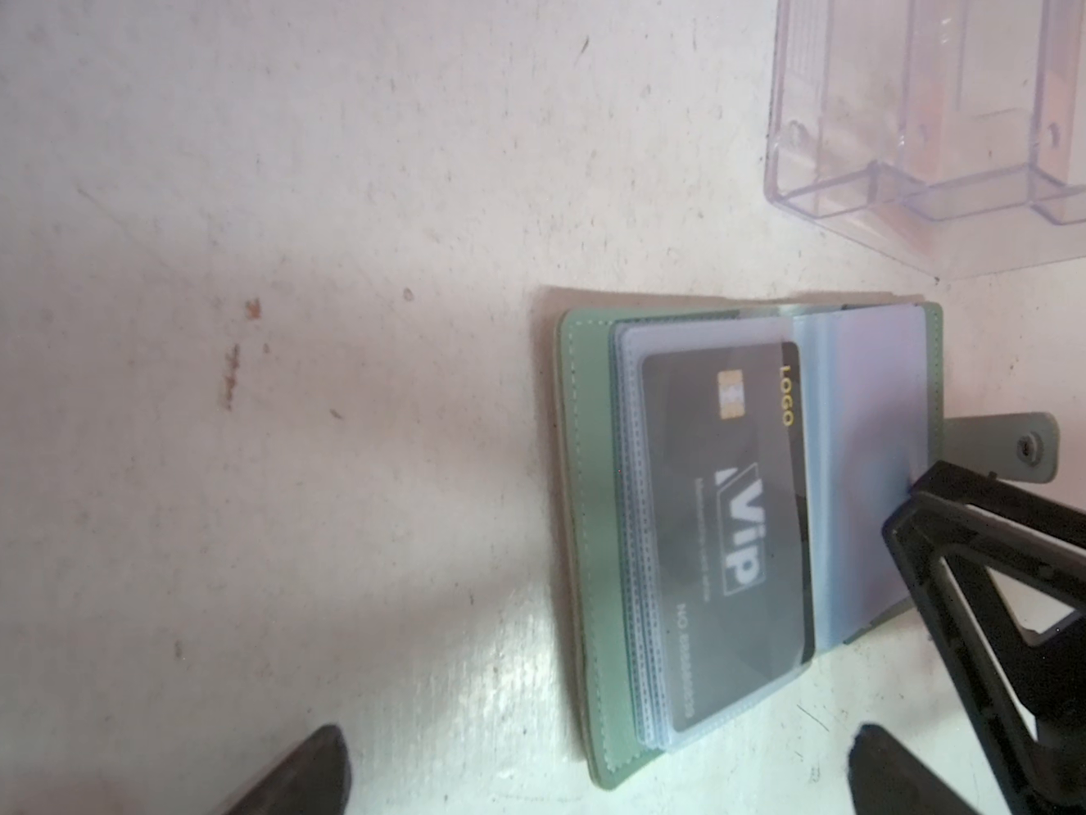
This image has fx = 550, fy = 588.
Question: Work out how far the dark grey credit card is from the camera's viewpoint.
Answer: about 0.146 m

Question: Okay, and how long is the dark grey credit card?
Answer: about 0.092 m

